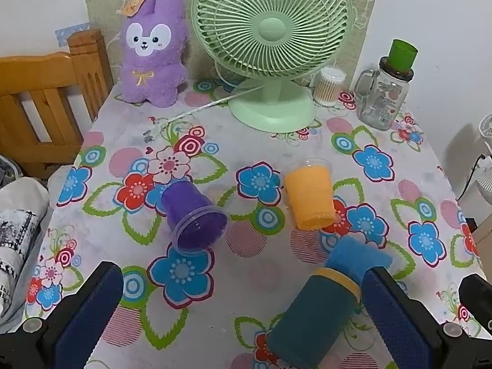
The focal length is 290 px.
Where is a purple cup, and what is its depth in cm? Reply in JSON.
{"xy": [196, 223], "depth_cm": 34.2}
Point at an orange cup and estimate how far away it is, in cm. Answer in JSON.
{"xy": [308, 187], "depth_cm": 37.0}
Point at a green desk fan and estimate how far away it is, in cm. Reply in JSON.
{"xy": [272, 9], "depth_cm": 31.0}
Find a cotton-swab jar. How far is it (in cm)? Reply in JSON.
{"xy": [327, 90], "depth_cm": 55.7}
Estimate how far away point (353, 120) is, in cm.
56.2
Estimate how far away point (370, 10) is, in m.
0.48
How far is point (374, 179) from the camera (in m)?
0.46
